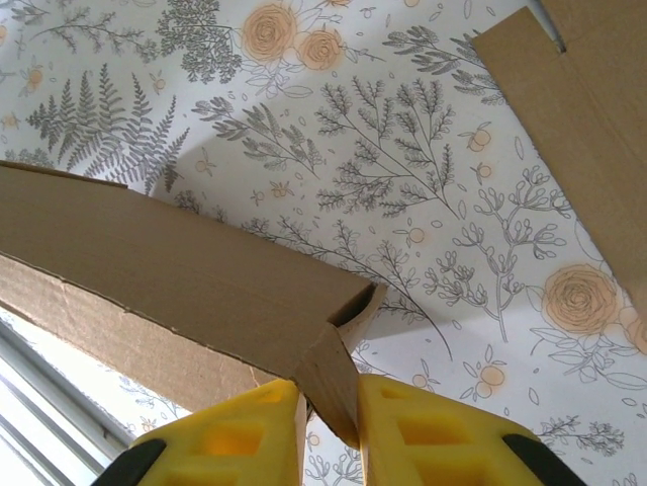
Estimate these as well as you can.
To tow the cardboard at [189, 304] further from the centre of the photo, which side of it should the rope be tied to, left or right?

left

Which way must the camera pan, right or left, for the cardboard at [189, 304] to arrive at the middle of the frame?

left

